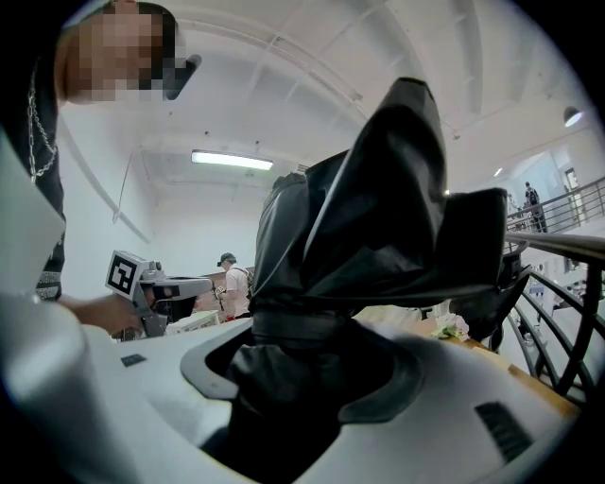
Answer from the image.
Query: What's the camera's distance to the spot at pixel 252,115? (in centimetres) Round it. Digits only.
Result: 154
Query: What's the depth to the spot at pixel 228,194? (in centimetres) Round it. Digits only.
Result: 269
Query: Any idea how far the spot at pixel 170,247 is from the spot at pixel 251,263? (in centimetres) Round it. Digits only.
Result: 161
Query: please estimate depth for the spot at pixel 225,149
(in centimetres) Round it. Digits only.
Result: 185
